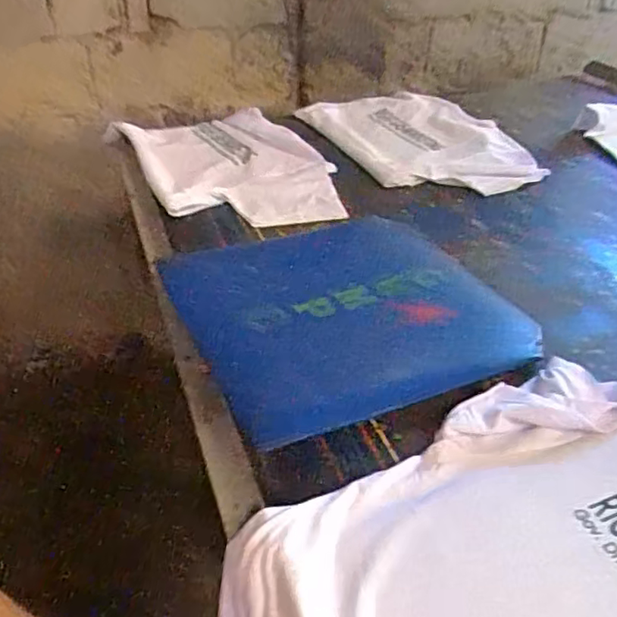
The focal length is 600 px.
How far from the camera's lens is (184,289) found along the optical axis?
88.6cm

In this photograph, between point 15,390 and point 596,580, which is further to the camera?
point 15,390

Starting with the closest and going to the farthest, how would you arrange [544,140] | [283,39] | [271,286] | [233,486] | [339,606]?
[339,606] < [233,486] < [271,286] < [544,140] < [283,39]

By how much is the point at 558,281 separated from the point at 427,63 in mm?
1321

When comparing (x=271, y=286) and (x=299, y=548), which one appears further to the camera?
(x=271, y=286)

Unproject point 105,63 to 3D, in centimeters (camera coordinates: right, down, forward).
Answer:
(-53.5, -64.6, 158.4)

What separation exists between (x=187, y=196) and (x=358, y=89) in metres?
0.85

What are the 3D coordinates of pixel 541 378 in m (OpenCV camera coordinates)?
(0.266, 0.080, 0.686)

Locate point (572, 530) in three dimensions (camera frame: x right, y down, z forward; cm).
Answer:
(23.8, 20.0, 54.1)

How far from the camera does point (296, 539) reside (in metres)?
0.53

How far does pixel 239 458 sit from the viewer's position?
0.63 metres

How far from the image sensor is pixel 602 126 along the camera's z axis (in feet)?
4.12

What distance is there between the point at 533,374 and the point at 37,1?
57.93 inches

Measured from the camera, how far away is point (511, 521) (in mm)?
554

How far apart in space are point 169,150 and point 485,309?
31.98 inches

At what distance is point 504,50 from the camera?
1889mm

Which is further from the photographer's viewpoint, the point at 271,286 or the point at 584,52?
the point at 584,52

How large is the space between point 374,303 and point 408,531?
0.32 meters

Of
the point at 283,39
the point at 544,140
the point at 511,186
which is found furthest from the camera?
the point at 283,39

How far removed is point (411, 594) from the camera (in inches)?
19.88

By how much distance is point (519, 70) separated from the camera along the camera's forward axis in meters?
1.97

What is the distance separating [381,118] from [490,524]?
1.04 metres

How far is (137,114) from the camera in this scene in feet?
5.48
